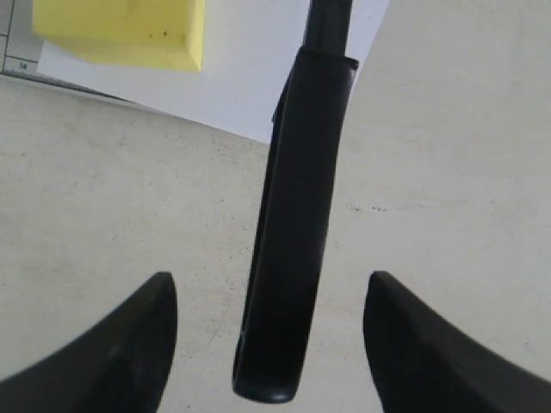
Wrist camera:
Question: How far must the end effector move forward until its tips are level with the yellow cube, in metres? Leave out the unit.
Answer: 0.082

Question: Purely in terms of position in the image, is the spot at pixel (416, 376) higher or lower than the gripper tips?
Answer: lower

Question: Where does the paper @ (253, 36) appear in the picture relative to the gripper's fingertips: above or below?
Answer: above

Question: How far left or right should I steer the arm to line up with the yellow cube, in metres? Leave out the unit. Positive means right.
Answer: -0.049

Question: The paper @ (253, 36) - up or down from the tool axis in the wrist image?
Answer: up

